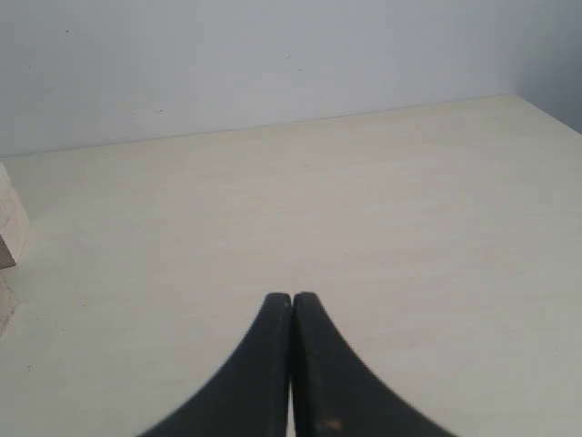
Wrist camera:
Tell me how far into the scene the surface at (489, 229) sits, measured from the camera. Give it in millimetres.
about 417 mm
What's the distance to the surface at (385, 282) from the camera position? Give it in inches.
about 14.6 in
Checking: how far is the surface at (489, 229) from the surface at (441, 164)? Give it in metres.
about 0.128 m
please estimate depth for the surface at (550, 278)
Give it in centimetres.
about 36.0 cm
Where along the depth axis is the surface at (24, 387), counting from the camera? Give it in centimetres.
about 31.9 cm
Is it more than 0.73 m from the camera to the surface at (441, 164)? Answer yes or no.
no
